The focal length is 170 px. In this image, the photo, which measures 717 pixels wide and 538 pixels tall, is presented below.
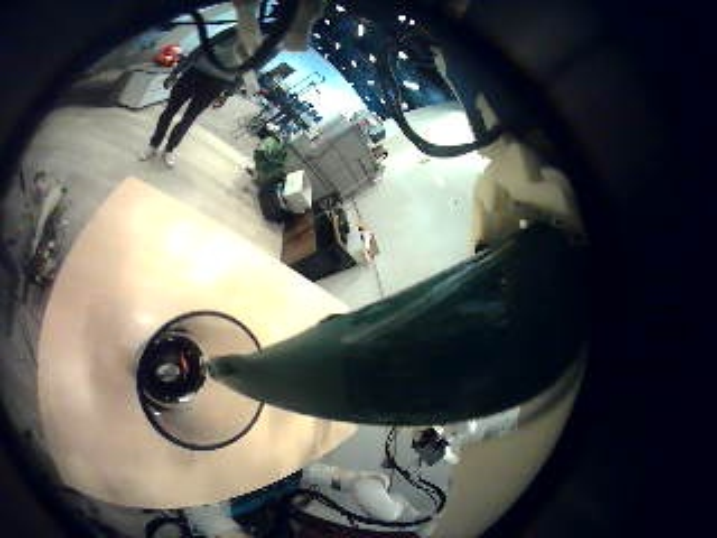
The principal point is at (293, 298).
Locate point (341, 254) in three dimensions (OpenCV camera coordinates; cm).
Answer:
(48.2, -42.5, 156.2)

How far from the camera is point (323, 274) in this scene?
1.86 meters

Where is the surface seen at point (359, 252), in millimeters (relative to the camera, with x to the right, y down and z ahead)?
(633, -431, 1476)

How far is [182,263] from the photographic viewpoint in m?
0.35

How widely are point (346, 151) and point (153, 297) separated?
220.5 centimetres

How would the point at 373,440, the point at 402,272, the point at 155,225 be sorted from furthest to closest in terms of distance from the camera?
the point at 402,272
the point at 373,440
the point at 155,225

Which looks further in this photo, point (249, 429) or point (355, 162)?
point (355, 162)

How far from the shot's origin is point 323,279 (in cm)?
189.2

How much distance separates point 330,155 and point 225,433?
2.28m

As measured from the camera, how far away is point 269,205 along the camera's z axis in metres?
1.74

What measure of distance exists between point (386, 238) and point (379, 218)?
306 millimetres

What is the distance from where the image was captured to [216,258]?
42.3 cm

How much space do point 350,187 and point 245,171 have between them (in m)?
1.32

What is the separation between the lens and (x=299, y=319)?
62.7cm

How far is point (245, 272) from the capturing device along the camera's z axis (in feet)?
1.60

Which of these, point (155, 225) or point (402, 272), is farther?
point (402, 272)

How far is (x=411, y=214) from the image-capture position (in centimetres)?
138.1

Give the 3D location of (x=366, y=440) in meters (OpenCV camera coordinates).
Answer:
(0.594, 1.142, 1.007)

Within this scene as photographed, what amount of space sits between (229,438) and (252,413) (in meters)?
0.03

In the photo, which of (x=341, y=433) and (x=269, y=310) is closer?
(x=269, y=310)

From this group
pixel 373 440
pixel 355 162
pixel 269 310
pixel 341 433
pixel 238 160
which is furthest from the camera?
pixel 238 160

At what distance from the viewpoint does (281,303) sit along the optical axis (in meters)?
0.57

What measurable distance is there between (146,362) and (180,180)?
5.309ft
